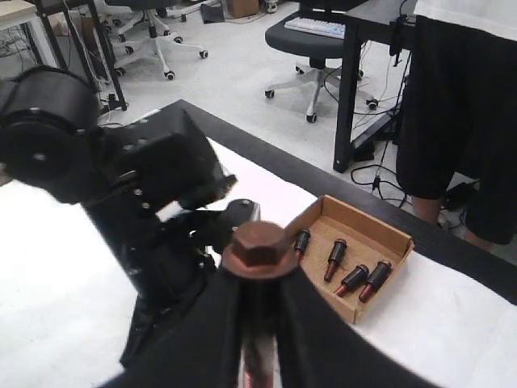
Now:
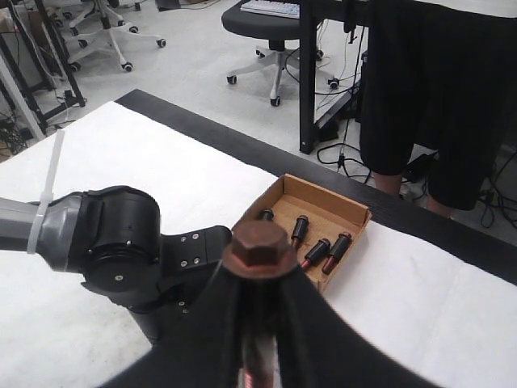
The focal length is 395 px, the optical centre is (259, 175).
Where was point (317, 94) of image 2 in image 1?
[355, 113]
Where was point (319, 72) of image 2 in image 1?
[358, 92]
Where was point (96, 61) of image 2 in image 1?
[140, 67]
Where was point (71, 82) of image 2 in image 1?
[116, 86]
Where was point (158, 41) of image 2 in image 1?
[201, 52]
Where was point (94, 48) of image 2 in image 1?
[140, 55]
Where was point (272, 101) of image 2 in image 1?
[308, 117]
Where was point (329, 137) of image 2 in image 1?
[365, 158]
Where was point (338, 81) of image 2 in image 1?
[377, 102]
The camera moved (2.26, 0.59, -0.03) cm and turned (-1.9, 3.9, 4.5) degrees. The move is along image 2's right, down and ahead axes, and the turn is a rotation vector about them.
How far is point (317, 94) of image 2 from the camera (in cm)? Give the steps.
Same point in image 1: (355, 113)
Lens distortion: small
With the camera's turn undone = (355, 113) rotated by (1.9, -3.9, -4.5) degrees = (322, 94)
Shift in x = 322 - 317 = 5 px, too small to triangulate
Depth by eye ≈ 217.9 cm
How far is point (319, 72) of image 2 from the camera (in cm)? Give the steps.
Same point in image 1: (358, 92)
Lens distortion: small
With the camera's turn undone = (358, 92) rotated by (1.9, -3.9, -4.5) degrees = (323, 73)
Shift in x = 323 - 319 = 4 px, too small to triangulate
Depth by eye ≈ 236.0 cm
